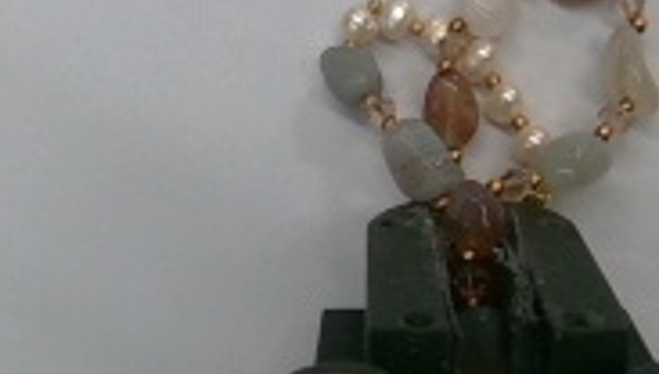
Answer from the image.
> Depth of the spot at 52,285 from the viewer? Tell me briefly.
Roughly 12.1 cm from the viewpoint.
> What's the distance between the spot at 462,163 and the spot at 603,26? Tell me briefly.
About 2.8 cm apart.
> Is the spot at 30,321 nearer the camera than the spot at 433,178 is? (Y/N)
N
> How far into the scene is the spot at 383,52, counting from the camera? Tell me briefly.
11.5 cm or so.
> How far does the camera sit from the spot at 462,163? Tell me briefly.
About 10.9 cm from the camera.
